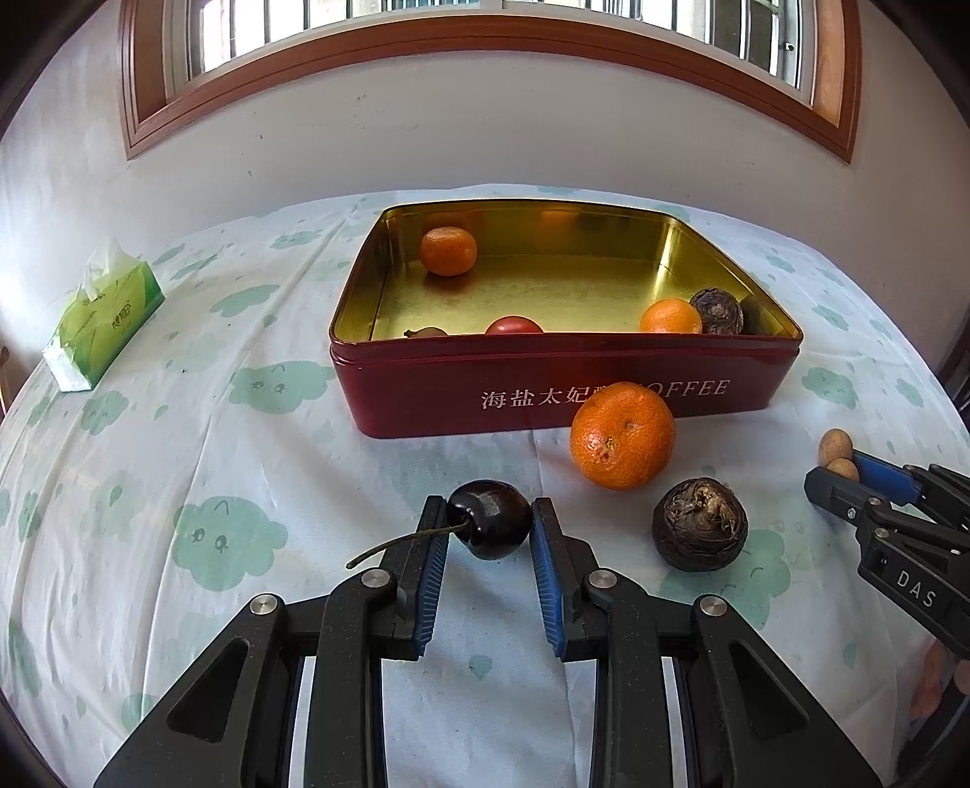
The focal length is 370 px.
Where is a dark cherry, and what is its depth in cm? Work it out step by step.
Location: (491, 519)
Opposite edges: (462, 485), (517, 546)
Span in the image = sqrt((517 - 462)**2 + (546 - 485)**2) = 82 px
Physical span ~ 2.5 cm
Distance from the camera = focal length * physical span / span in the image = 370 * 2.5 / 82 = 11.3 cm
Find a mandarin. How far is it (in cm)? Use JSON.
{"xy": [623, 435], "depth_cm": 12.6}
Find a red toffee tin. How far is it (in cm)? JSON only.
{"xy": [546, 388], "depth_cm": 14.7}
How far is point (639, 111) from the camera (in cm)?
42.2
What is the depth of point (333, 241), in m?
0.321
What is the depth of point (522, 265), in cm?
27.2
